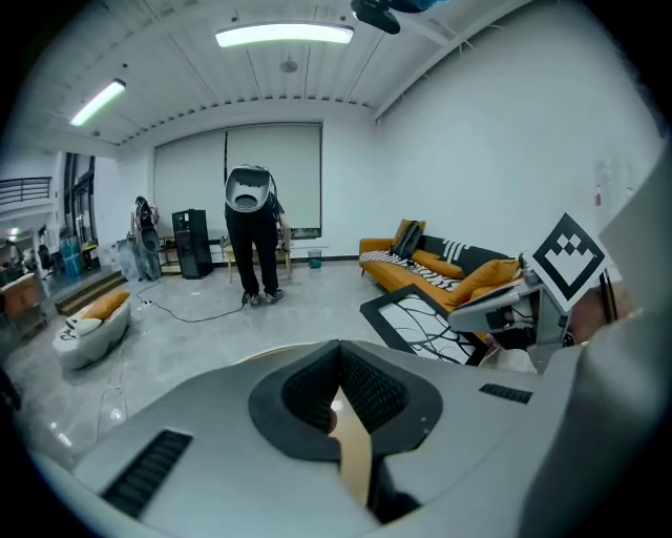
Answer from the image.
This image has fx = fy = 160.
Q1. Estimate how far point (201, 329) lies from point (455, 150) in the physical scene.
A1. 9.6 feet

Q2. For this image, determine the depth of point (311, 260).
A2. About 8.8 feet.

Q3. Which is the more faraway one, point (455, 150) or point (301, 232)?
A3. Farther: point (301, 232)

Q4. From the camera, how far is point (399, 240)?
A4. I'd estimate 6.2 feet.

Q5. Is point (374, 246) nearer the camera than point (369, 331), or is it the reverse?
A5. Point (369, 331), it seems.

